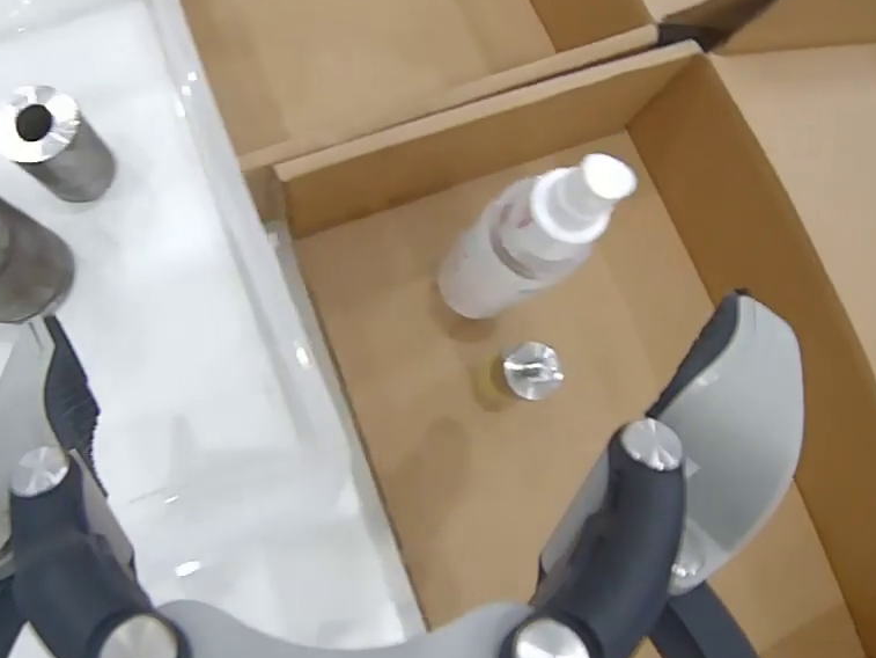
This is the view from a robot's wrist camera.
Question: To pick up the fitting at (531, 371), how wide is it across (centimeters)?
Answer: roughly 2.8 centimeters

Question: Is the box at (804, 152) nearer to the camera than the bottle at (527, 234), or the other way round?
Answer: the bottle

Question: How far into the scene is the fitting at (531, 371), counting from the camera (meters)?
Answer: roughly 0.260 meters

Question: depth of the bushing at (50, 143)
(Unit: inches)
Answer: roughly 9.4 inches

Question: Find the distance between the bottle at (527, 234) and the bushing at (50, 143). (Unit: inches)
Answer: roughly 8.1 inches

